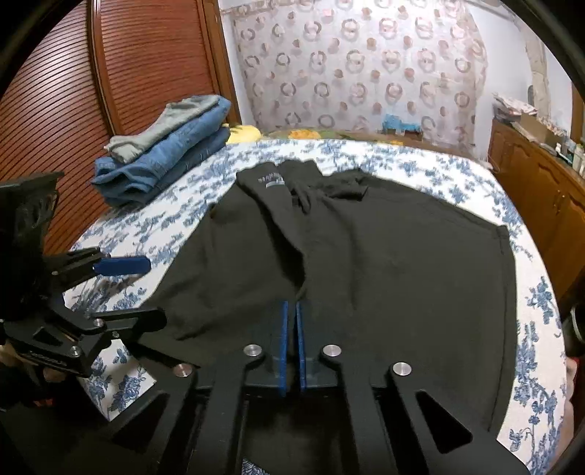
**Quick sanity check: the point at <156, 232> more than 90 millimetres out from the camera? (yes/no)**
Yes.

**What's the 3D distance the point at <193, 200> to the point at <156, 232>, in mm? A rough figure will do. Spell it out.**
Sixty-four millimetres.

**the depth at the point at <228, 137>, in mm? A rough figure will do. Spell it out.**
Four hundred thirty-six millimetres.

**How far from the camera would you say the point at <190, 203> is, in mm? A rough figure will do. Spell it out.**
Two hundred fifty millimetres.

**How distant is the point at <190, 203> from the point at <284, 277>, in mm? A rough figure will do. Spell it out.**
One hundred seventy-four millimetres.

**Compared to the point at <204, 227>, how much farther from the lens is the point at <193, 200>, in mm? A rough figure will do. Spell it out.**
Sixty-eight millimetres.

